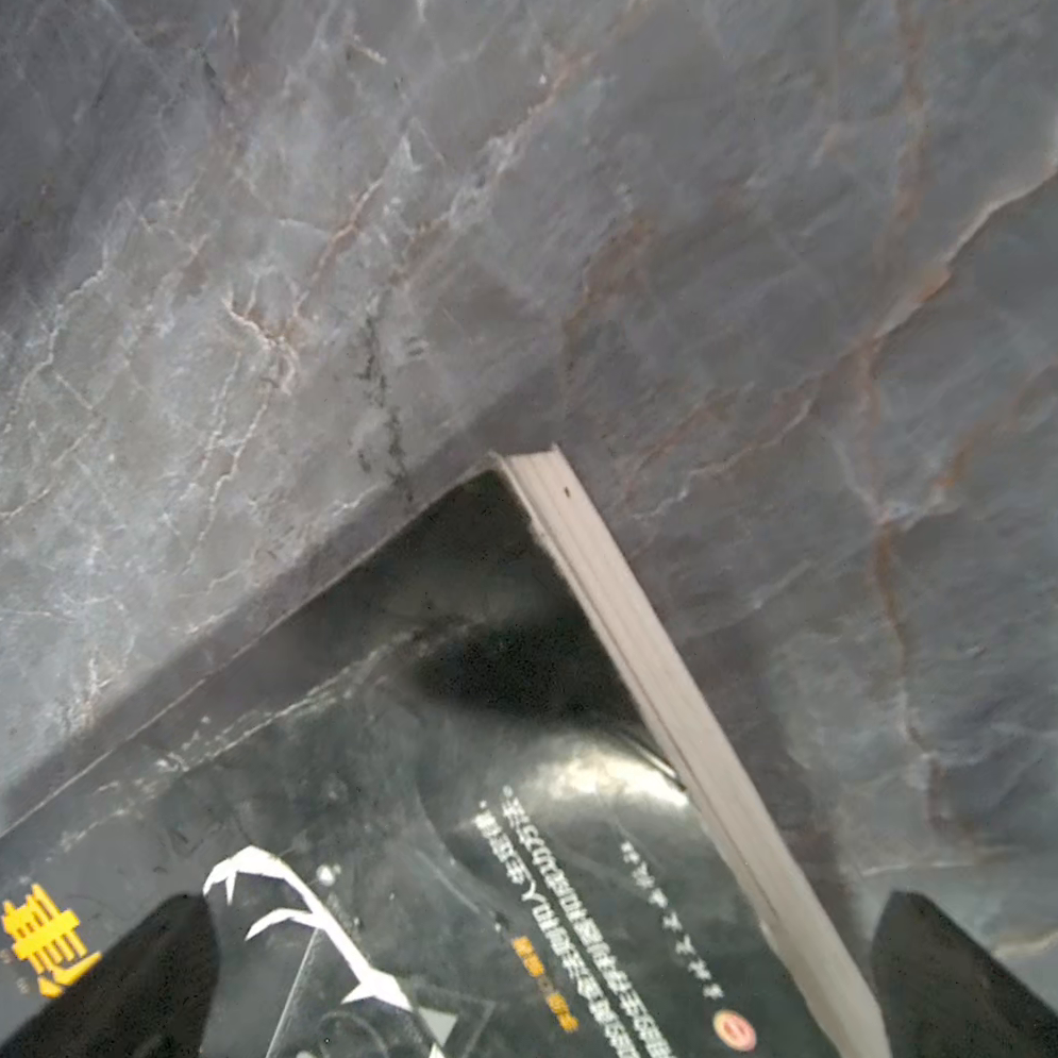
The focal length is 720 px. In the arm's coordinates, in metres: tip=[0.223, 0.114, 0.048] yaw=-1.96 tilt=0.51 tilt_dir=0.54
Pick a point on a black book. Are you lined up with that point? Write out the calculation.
Black book: at (450, 800)
Spot straight below the gripper: (575, 864)
Gap right in the image ≈ -0.021 m
Gap up in the image ≈ 0.006 m
Image right, in the arm's axes = (cos(yaw), sin(yaw)) = (cos(-1.96), sin(-1.96)) = (-0.379, -0.925)
Image up, in the arm's axes = (-sin(yaw), cos(yaw)) = (0.925, -0.379)
Move = gap right * image right + gap up * image up = -0.021 * (-0.379, -0.925) + 0.006 * (0.925, -0.379) = (0.014, 0.017) m
New position = tip + move = (0.223, 0.114) + (0.014, 0.017) = (0.237, 0.131) m
Distance to move = sqrt(0.014^2 + 0.017^2) = 0.022 m
Lined up (within 0.02 m)? 0.022 >= 0.02, so no
